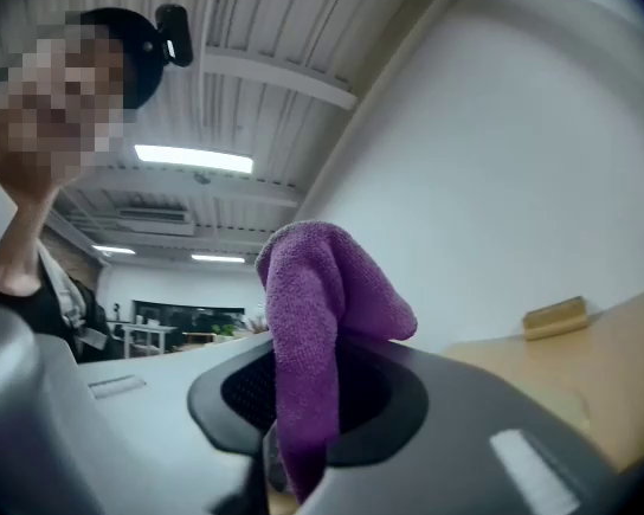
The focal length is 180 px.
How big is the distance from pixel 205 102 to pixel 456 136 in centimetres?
200.8

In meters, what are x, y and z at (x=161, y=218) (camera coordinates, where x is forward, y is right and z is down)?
(2.370, -2.747, -0.619)

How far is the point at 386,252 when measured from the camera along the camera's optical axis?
115.4 centimetres

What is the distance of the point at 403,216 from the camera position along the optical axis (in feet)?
3.347

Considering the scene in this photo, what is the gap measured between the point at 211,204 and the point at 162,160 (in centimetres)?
145.4

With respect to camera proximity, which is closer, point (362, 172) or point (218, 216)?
point (362, 172)

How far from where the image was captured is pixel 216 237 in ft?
10.745

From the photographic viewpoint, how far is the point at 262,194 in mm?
2245

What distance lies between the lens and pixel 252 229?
137.89 inches

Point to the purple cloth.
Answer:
[316, 300]

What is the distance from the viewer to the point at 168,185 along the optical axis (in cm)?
175.2

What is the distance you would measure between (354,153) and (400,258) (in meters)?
1.012

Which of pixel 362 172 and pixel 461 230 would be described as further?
pixel 362 172

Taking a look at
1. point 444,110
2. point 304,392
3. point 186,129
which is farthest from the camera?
point 186,129

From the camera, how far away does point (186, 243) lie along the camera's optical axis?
3446 millimetres

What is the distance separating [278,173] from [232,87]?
3.946ft

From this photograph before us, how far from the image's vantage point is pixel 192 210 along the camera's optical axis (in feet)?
8.598

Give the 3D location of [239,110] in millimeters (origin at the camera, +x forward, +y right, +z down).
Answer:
(1296, -782, -1405)
